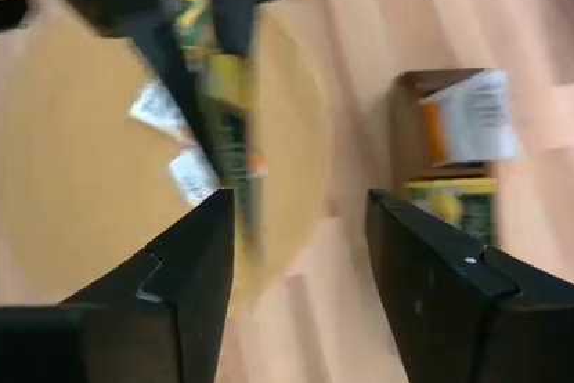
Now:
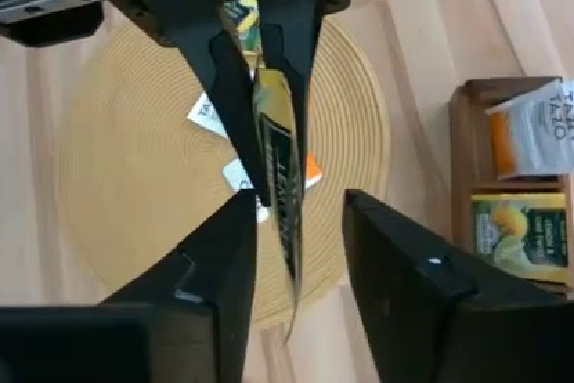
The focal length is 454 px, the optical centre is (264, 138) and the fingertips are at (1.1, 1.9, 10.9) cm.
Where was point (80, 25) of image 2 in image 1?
[10, 18]
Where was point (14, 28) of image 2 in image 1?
out of view
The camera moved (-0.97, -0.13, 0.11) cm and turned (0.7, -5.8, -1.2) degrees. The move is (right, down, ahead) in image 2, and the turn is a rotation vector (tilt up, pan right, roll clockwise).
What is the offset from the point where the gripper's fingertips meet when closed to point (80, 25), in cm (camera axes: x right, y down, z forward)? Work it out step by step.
In image 1: (10, 18)
Lens distortion: too large to triangulate
Depth by eye ≈ 17.8 cm
Right of the camera = (x - centre x) * depth / focal length = (80 - 264) * 17.8 / 454 = -7.2 cm
Down from the camera = (y - centre y) * depth / focal length = (25 - 138) * 17.8 / 454 = -4.4 cm
From the fingertips = (right, down, depth) - fingertips = (-7.2, -4.4, 17.8) - (1.1, 1.9, 10.9) = (-8.3, -6.3, 6.9) cm
Between the fingers? no
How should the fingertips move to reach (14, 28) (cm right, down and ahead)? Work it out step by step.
In image 1: out of view, so can't triangulate
Depth by eye ≈ 16.2 cm
Right of the camera = (x - centre x) * depth / focal length = (14 - 264) * 16.2 / 454 = -8.9 cm
Down from the camera = (y - centre y) * depth / focal length = (28 - 138) * 16.2 / 454 = -3.9 cm
From the fingertips = (right, down, depth) - fingertips = (-8.9, -3.9, 16.2) - (1.1, 1.9, 10.9) = (-10.0, -5.8, 5.3) cm
Between the fingers? no
